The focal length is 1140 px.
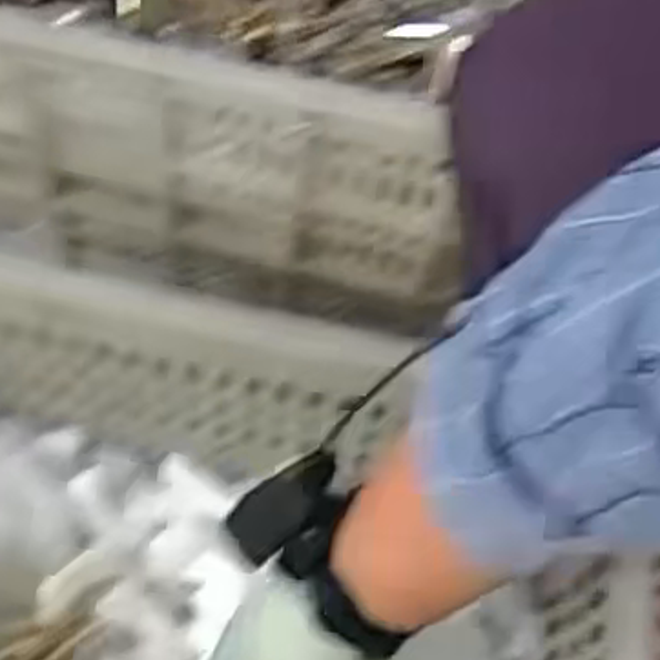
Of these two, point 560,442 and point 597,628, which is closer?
point 560,442

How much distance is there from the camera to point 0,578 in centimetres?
68.3

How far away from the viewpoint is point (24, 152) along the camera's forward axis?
0.711 m

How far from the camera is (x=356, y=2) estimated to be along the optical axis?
85.1cm

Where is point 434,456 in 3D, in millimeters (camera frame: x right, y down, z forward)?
(39, 48, 443)

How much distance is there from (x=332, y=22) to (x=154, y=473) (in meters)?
0.360

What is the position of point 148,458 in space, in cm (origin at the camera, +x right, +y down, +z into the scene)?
(-11.4, 8.0, 71.3)

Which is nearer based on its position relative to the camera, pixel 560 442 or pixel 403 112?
pixel 560 442

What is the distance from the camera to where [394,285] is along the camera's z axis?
2.486ft

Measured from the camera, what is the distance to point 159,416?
0.667m

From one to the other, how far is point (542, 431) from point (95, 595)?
0.389 metres

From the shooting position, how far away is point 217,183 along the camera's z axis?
2.275ft

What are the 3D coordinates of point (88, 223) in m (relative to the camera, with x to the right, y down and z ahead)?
(-0.168, -0.074, 0.781)

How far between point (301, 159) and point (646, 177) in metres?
0.296

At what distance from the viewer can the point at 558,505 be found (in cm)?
42.4

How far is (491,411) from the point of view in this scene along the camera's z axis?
1.336 feet

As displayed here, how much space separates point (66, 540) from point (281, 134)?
0.283m

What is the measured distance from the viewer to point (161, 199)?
29.22 inches

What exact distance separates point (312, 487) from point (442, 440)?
0.096 metres

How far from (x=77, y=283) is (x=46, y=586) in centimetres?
22.4
